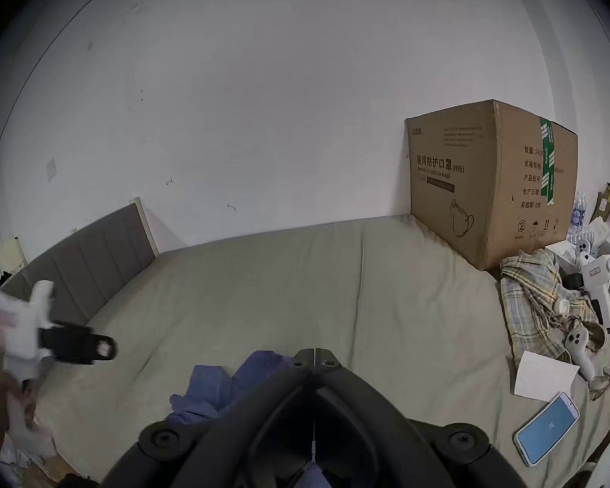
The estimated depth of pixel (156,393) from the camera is 30.4 cm.
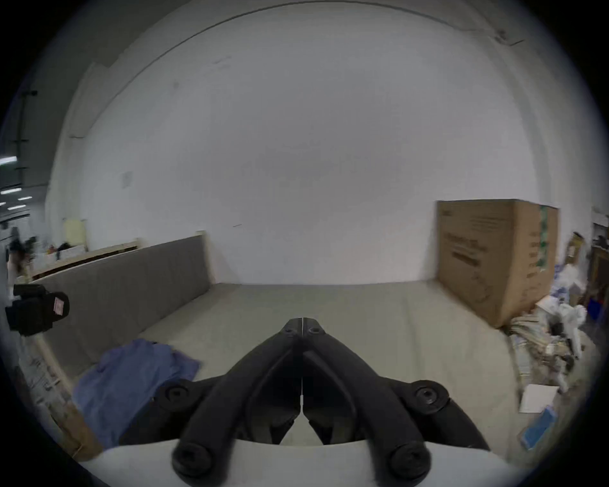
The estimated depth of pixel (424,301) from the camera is 71.9 cm.
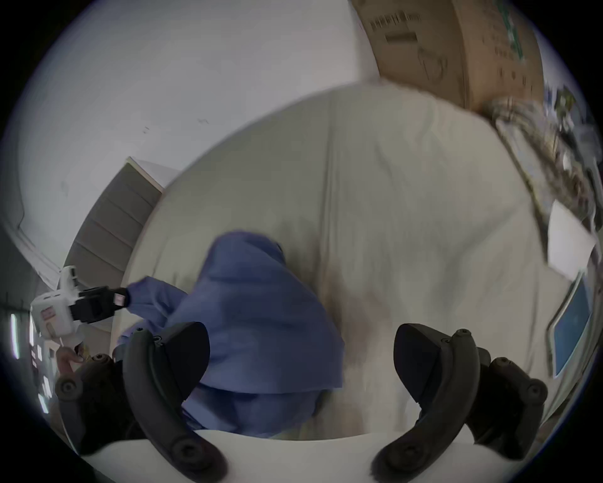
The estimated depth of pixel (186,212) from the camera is 47.1 cm.
